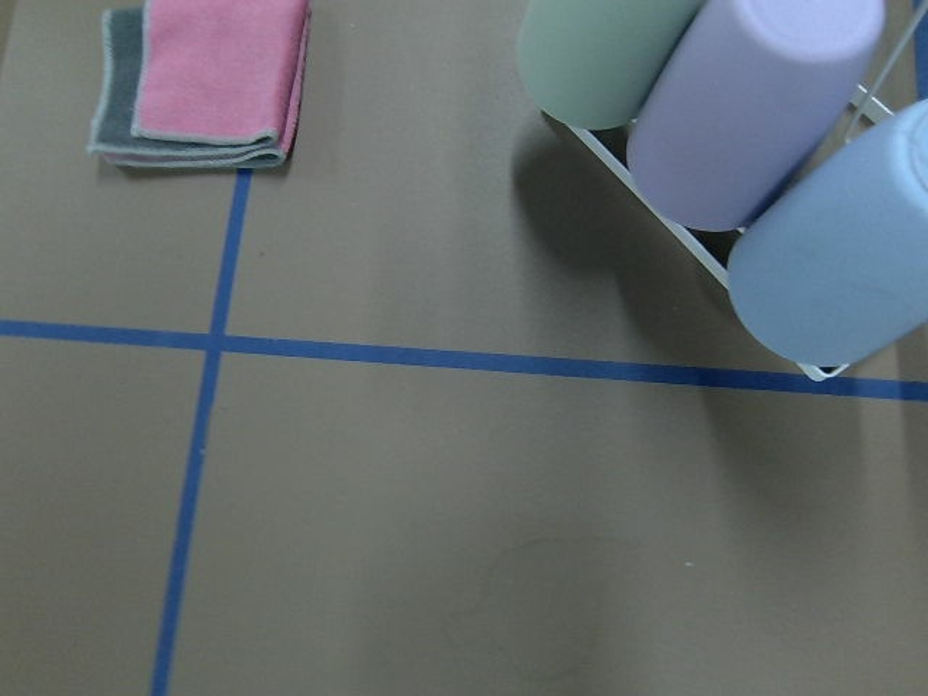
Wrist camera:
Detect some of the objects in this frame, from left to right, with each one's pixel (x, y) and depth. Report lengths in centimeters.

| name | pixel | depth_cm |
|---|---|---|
| gray cloth | [110, 137] | 43.1 |
| pink cloth | [215, 71] | 43.1 |
| green plastic cup | [586, 64] | 30.4 |
| purple plastic cup | [751, 89] | 24.5 |
| white cup rack | [864, 102] | 33.7 |

